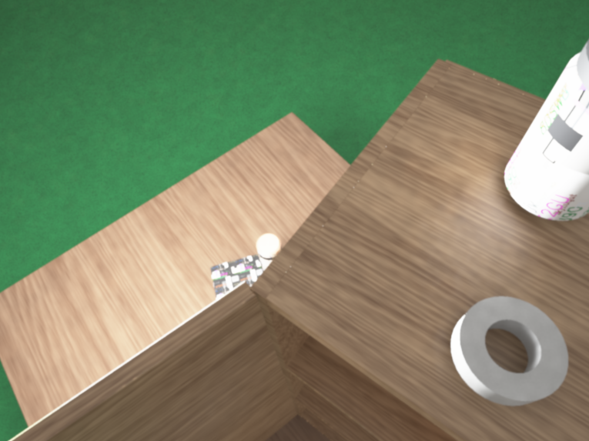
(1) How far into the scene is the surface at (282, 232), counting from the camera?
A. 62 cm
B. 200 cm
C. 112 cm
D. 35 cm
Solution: C. 112 cm
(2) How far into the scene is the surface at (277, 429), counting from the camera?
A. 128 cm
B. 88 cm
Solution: B. 88 cm
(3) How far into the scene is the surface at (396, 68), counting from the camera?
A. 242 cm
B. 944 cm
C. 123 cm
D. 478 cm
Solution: A. 242 cm
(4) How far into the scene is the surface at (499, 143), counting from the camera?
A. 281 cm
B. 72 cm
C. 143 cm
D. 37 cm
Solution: D. 37 cm
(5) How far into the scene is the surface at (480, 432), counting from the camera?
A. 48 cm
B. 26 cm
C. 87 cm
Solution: B. 26 cm
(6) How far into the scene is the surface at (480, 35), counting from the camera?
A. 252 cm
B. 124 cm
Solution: A. 252 cm
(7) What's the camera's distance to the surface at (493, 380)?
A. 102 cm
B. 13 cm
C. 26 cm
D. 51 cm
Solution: C. 26 cm
